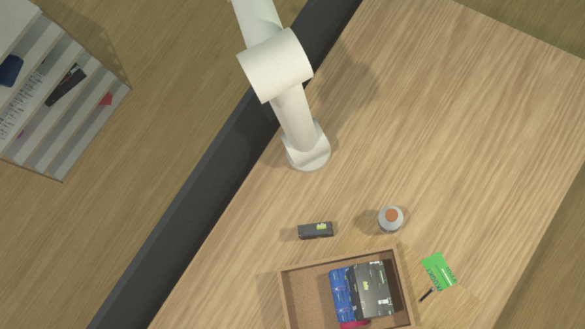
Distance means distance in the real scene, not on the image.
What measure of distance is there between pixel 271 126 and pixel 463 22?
618mm

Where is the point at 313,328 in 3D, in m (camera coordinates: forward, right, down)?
(1.271, 0.052, 0.414)

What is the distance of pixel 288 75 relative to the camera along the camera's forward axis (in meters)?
0.828

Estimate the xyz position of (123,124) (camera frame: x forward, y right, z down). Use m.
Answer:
(2.298, -0.771, -0.183)

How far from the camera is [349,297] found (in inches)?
47.46

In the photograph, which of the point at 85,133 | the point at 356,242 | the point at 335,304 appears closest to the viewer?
the point at 335,304

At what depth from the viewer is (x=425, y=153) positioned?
1348mm

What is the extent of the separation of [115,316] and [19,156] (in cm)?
111.1

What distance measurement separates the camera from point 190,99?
228.1 centimetres

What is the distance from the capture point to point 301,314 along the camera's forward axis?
128.4 centimetres

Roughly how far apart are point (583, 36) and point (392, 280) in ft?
4.938

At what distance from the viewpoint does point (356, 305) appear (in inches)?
45.70

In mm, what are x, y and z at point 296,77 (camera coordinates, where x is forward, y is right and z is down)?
(837, 6, -145)

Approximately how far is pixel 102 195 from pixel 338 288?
1390 mm

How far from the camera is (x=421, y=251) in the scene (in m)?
1.285

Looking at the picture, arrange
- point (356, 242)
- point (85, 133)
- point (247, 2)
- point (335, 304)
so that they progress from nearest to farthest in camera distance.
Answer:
point (247, 2)
point (335, 304)
point (356, 242)
point (85, 133)

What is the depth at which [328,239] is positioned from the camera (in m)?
1.326

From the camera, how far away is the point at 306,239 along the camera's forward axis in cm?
132.1

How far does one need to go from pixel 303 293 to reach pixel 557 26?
164.1cm

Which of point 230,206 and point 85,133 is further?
point 85,133

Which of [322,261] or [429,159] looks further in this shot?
[429,159]

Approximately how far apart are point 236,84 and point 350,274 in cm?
130.5
